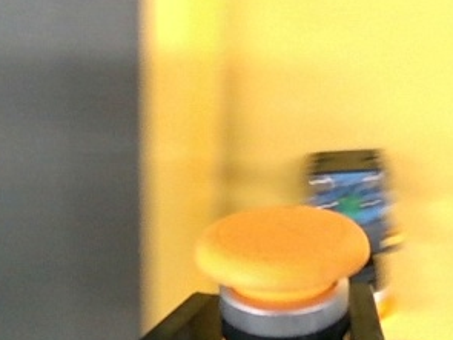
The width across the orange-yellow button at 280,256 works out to 3.8 centimetres.
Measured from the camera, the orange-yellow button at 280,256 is 13.0 centimetres away.
